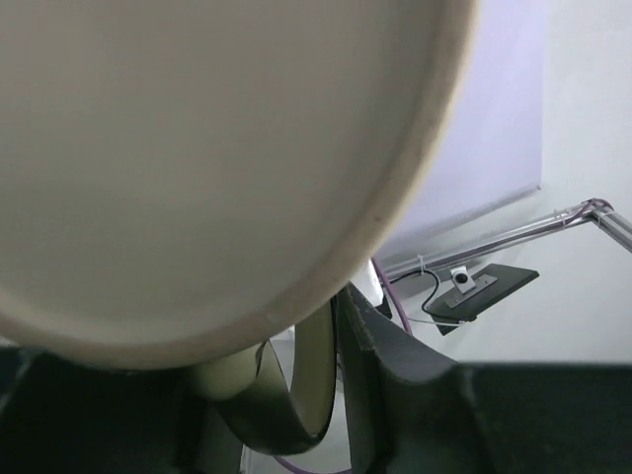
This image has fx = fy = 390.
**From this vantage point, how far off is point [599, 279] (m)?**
1.085 m

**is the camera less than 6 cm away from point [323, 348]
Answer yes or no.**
no

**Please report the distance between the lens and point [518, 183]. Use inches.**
34.7 in

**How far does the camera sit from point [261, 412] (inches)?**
3.6 in

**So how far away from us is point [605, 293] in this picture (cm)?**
112.1 cm

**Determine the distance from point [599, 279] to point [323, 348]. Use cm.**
125.6 cm

